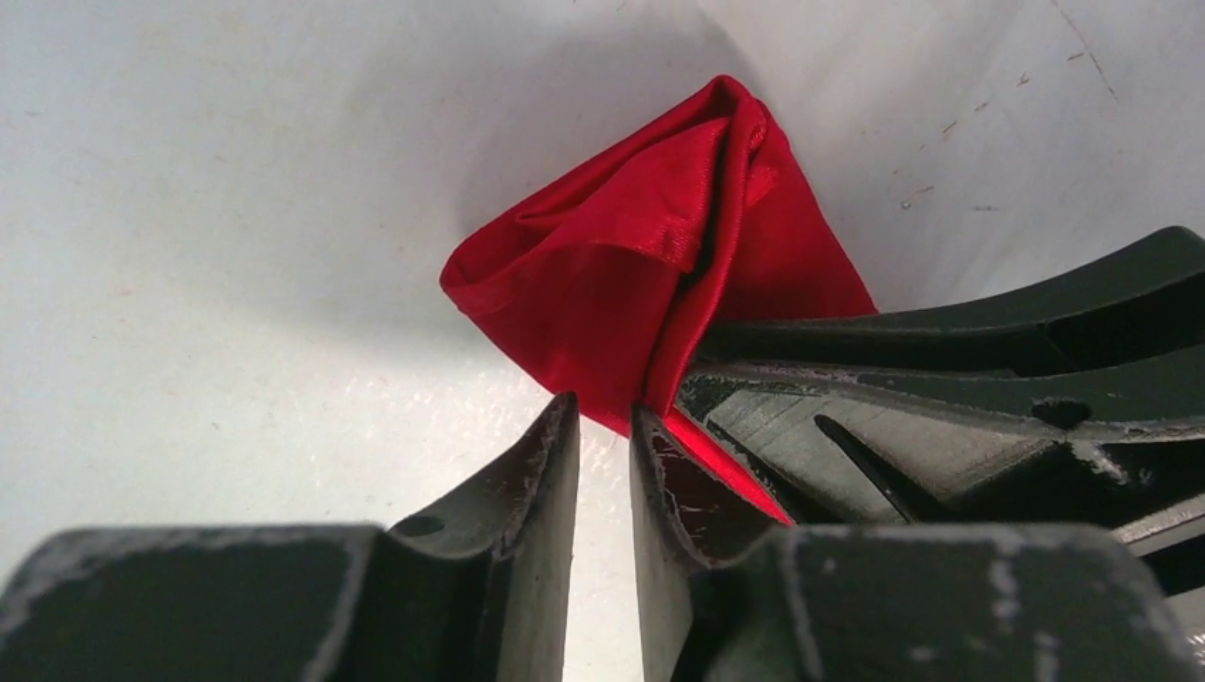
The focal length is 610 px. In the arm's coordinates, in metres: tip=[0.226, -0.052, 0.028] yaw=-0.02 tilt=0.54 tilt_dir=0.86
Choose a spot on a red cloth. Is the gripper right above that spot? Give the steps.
Red cloth: pixel (675, 237)
Spot straight below the gripper: (598, 415)
Error right in the picture ~ 0.014 m
Error up in the picture ~ 0.045 m
Picture right, in the arm's axes = (cos(yaw), sin(yaw)) = (cos(-0.02), sin(-0.02)) = (1.000, -0.020)
Picture up, in the arm's axes = (-sin(yaw), cos(yaw)) = (0.020, 1.000)
Move = error right * picture right + error up * picture up = 0.014 * (1.000, -0.020) + 0.045 * (0.020, 1.000) = (0.015, 0.045) m
New position = tip + move = (0.226, -0.052) + (0.015, 0.045) = (0.241, -0.007) m
Length of the move = sqrt(0.015**2 + 0.045**2) = 0.047 m
Lined up (within 0.02 m)? 0.047 >= 0.02, so no
